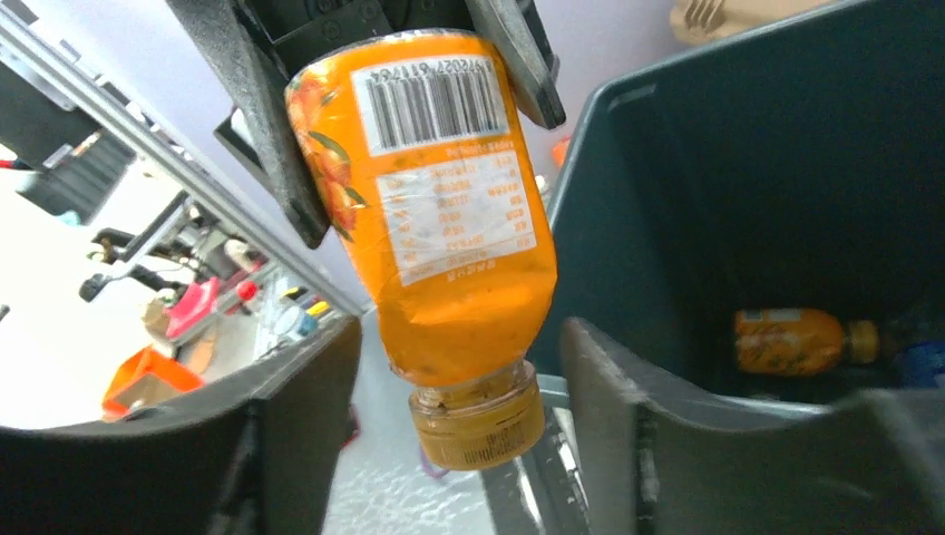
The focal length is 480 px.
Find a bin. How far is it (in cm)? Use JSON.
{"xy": [749, 197], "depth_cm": 40.7}
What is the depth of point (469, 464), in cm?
13.8
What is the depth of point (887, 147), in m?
0.338
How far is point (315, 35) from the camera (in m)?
0.173
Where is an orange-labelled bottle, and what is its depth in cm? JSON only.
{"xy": [401, 105], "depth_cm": 11.3}
